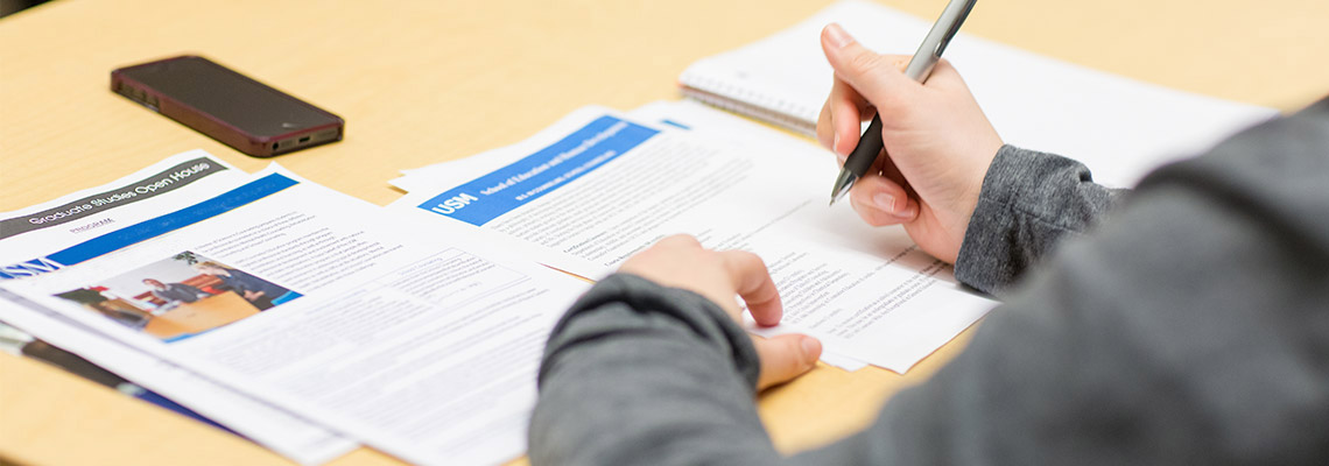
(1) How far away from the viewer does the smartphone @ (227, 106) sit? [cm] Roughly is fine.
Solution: 81 centimeters
